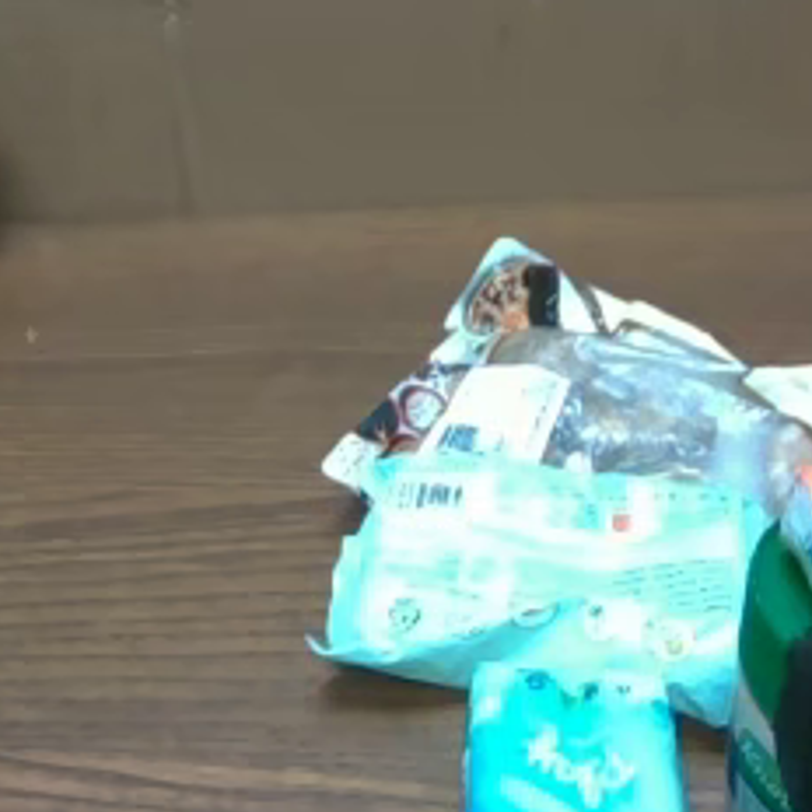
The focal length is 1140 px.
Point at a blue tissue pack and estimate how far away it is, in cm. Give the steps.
Pixel: (572, 782)
Edges: (467, 777), (680, 777)
Size in pixels = 680 - 467 = 213 px
Real size ≈ 4.8 cm
Depth = focal length * real size / size in pixels = 1140 * 4.8 / 213 = 25.7 cm
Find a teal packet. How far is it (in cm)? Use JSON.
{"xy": [547, 551], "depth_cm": 32.3}
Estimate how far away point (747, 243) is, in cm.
54.1
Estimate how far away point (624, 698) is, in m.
0.28
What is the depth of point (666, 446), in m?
0.38
